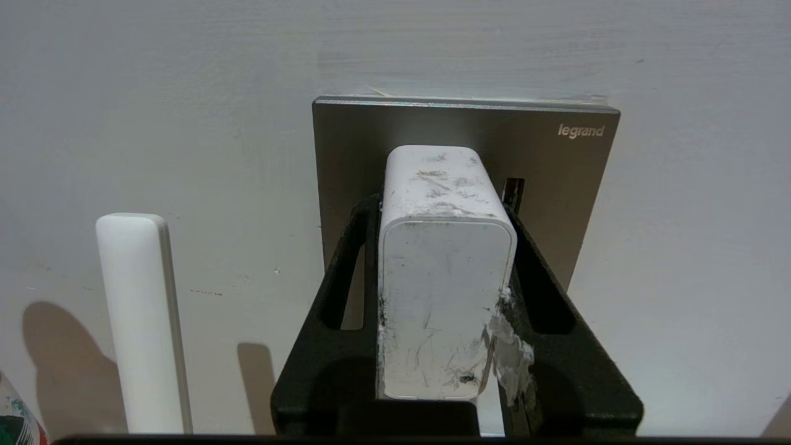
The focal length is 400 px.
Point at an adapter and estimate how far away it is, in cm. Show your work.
Location: (445, 272)
Opposite edges: (378, 271), (510, 275)
Apparent span = sqrt((510 - 378)^2 + (275 - 271)^2) = 132 px
Actual span: about 3.0 cm
Depth = focal length * actual span / apparent span = 400 * 3.0 / 132 = 9.1 cm
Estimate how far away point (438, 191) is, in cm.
9.6
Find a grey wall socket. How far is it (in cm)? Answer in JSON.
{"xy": [555, 161], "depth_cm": 12.2}
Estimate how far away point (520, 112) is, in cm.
11.5
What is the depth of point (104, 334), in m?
0.172
